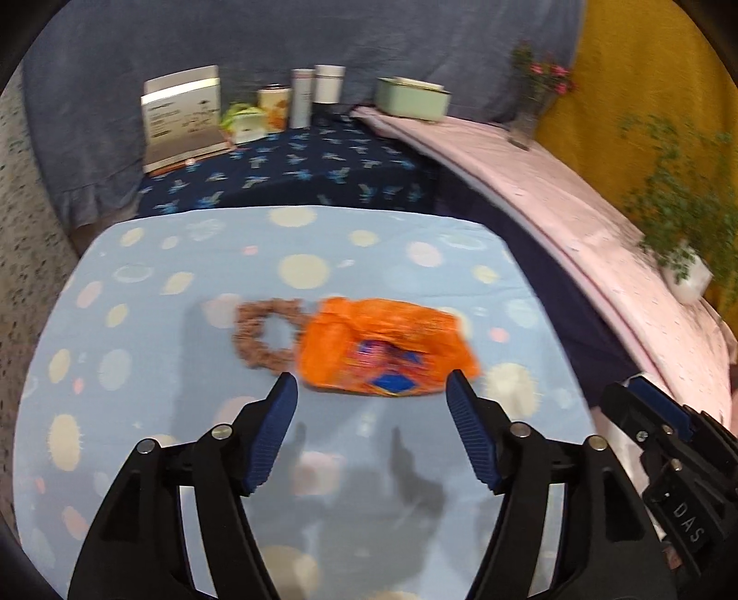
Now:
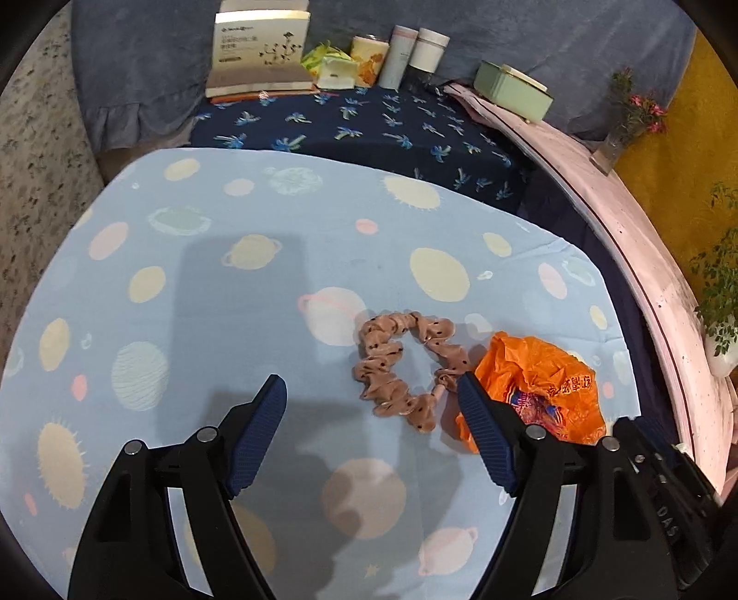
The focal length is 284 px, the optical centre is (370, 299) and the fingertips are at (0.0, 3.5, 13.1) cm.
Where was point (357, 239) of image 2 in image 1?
[243, 260]
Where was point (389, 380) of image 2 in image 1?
[250, 340]
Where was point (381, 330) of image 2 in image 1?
[246, 310]
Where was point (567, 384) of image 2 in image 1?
[417, 330]
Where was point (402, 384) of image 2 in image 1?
[262, 343]
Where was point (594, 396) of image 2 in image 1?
[454, 337]
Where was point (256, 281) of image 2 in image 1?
[180, 300]
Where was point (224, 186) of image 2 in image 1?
[160, 244]
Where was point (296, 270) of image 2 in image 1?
[203, 288]
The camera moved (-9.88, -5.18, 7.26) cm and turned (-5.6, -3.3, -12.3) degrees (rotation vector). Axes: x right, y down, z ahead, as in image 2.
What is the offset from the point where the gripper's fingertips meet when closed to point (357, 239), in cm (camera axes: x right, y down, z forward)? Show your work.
Match in image 1: (243, 260)
Lens distortion: too large to triangulate
Depth ≈ 22.0 cm
Right of the camera = (x - centre x) × depth / focal length = (357 - 370) × 22.0 / 284 = -1.0 cm
Down from the camera = (y - centre y) × depth / focal length = (239 - 299) × 22.0 / 284 = -4.6 cm
Offset = (right, down, depth) - fingertips = (-1.0, -4.6, 22.0) - (0.0, 3.5, 13.1) = (-1.0, -8.1, 8.9) cm
Between the fingers? no
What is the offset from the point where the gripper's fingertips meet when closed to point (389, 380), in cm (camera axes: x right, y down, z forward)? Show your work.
Match in image 1: (250, 340)
Lens distortion: too large to triangulate
Depth ≈ 15.1 cm
Right of the camera ≈ 1.1 cm
Down from the camera ≈ 4.5 cm
Offset = (right, down, depth) - fingertips = (1.1, 4.5, 15.1) - (0.0, 3.5, 13.1) = (1.1, 1.0, 2.0) cm
Between the fingers? no
